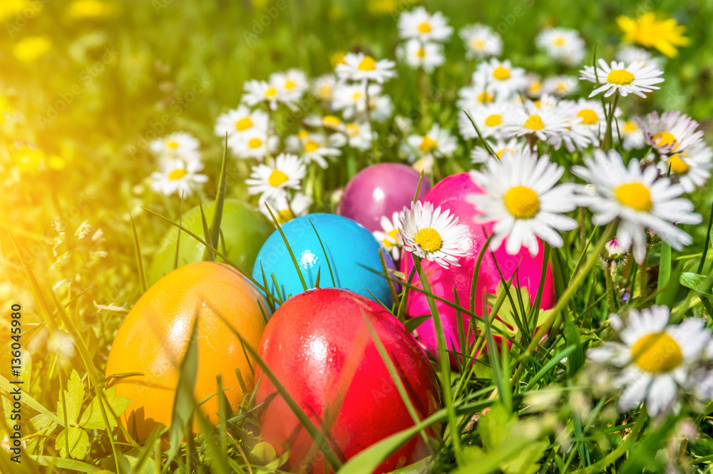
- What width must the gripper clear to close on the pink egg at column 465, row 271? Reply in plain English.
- I'd estimate 4.8 cm.
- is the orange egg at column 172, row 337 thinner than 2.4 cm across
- no
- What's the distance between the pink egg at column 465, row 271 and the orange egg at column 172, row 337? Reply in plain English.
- Straight line: 8.9 cm.
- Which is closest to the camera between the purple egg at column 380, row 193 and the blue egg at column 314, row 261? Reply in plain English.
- Pretty sure it's the blue egg.
